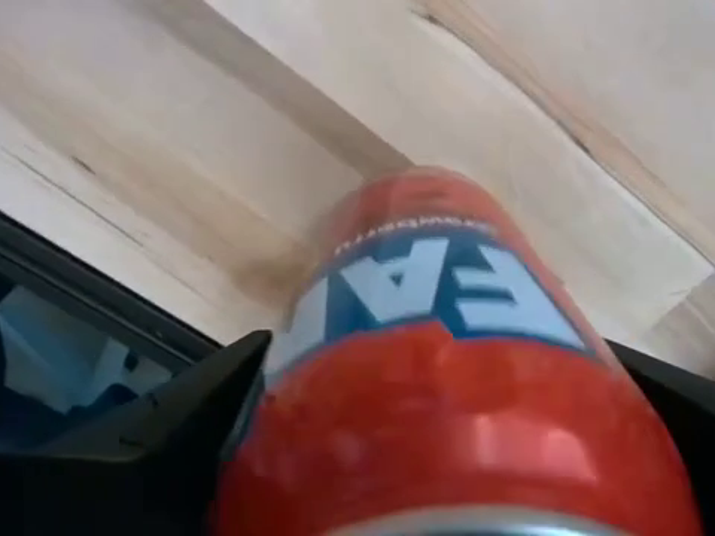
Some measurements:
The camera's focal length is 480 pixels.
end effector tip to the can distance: 5 cm
